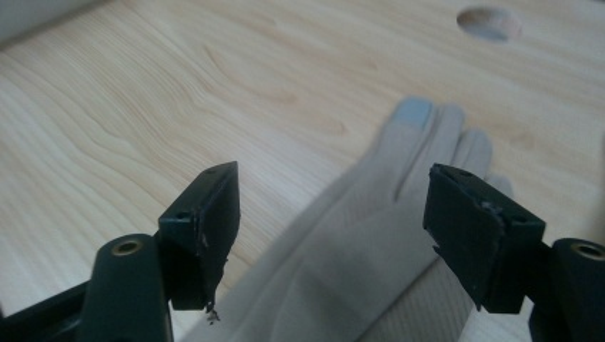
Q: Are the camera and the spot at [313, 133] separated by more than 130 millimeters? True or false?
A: True
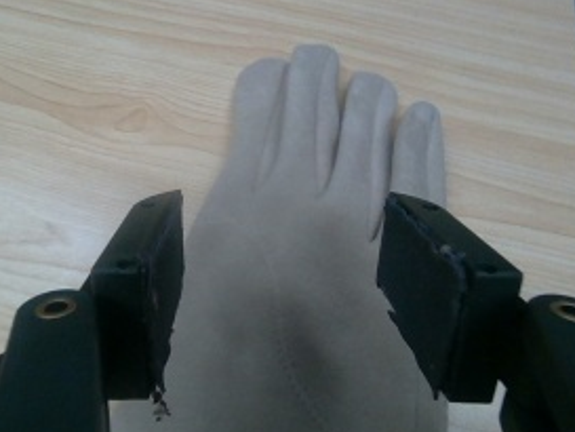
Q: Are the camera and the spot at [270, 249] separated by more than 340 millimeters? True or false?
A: False
